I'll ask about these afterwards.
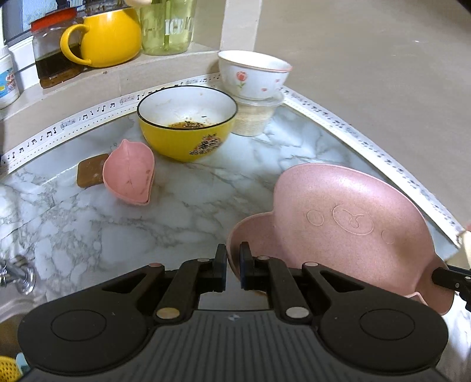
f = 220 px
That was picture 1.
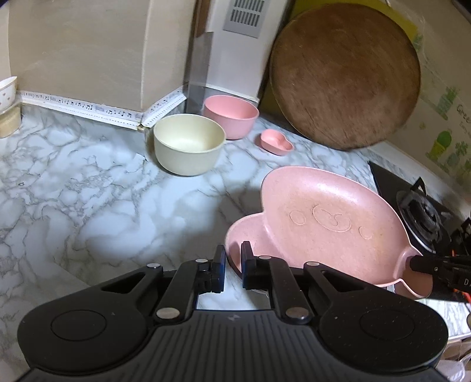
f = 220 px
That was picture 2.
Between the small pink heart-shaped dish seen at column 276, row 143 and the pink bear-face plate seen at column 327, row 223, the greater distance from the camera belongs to the small pink heart-shaped dish.
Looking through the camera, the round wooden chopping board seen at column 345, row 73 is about 37.5 centimeters away.
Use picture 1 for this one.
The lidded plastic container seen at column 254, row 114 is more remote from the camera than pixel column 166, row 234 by 10.5 centimeters.
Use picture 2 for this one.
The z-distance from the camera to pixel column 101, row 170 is 30.0 centimeters.
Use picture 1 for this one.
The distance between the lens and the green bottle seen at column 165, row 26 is 24.2 centimeters.
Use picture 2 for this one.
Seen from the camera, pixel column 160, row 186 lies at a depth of 30.8 centimeters.
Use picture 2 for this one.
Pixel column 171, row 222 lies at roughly 27.1 centimeters from the camera.
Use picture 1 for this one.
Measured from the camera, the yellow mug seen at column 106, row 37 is 19.0 centimeters away.
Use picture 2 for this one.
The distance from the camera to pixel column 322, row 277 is 8.1 centimeters.
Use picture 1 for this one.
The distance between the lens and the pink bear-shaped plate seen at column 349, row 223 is 21.1 centimeters.
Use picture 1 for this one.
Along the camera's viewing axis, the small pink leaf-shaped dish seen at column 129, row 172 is 25.0 centimeters out.
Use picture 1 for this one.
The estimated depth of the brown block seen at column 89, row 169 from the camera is 24.6 centimeters.
